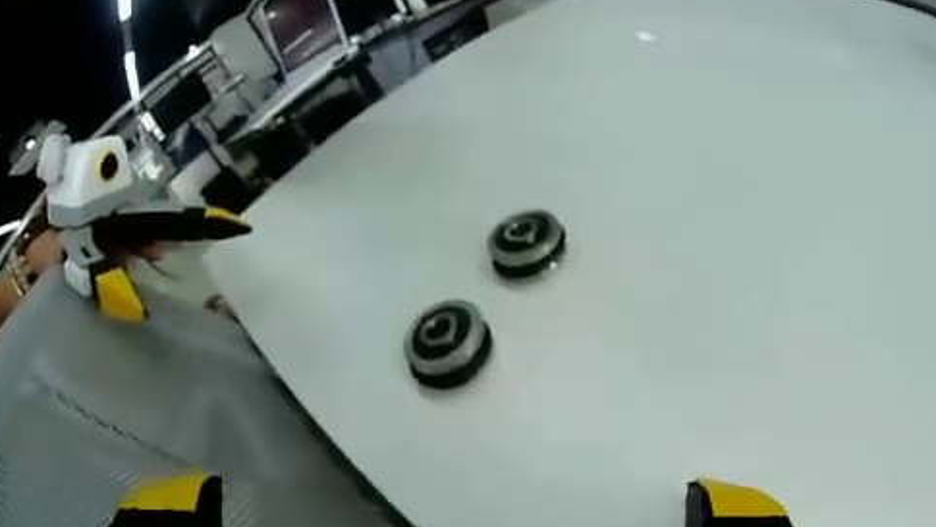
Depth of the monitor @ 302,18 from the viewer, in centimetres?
69.0

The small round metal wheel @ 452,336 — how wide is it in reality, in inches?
1.6

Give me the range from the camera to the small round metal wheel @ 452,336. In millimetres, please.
185

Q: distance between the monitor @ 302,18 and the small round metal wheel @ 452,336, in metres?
0.841

